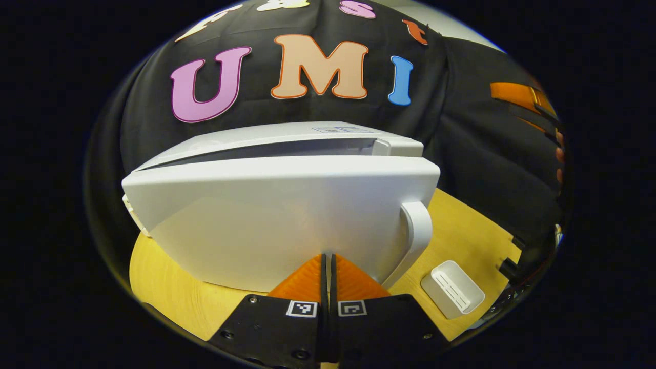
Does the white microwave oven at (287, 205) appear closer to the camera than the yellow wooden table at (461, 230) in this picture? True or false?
true
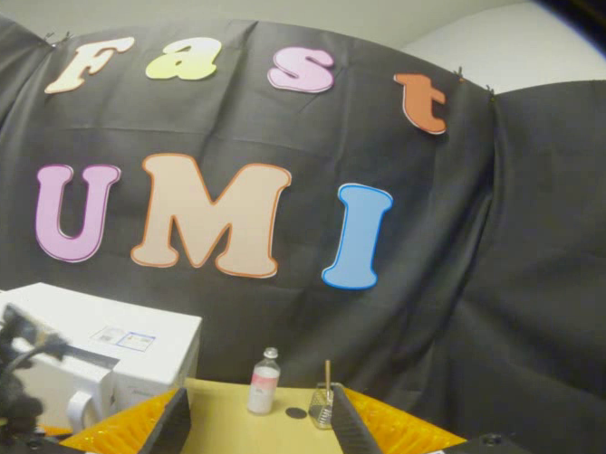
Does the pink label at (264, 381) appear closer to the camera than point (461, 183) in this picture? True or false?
true
